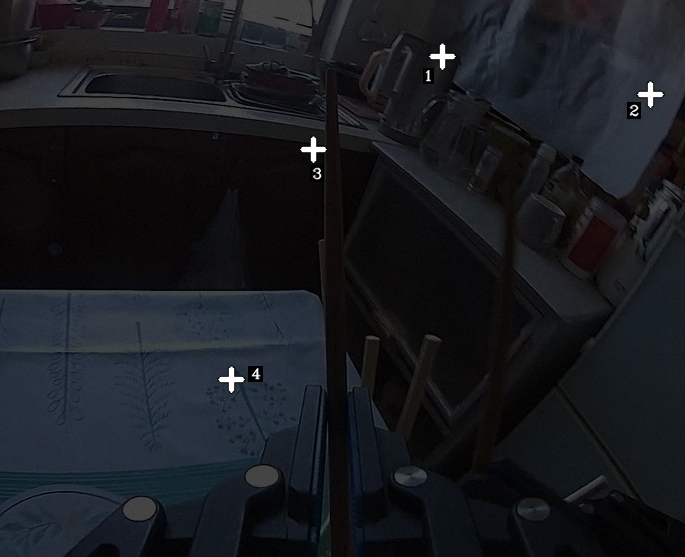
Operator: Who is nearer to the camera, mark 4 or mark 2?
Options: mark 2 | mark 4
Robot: mark 4
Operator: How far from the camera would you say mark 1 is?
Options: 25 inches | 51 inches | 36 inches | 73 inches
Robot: 36 inches
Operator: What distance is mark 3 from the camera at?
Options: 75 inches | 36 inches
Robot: 36 inches
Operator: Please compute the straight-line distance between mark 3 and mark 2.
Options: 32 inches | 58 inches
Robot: 32 inches
